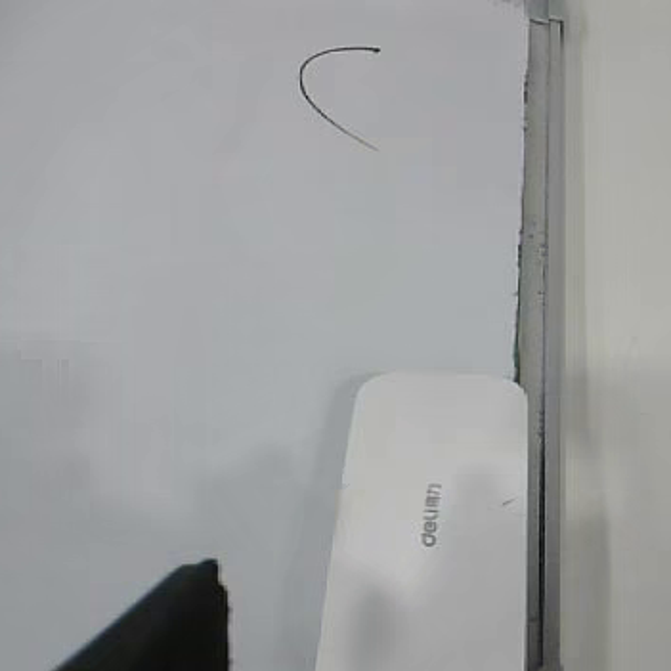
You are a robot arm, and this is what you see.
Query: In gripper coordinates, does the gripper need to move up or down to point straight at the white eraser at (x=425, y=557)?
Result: down
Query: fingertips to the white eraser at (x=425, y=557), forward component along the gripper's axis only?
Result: 148 millimetres
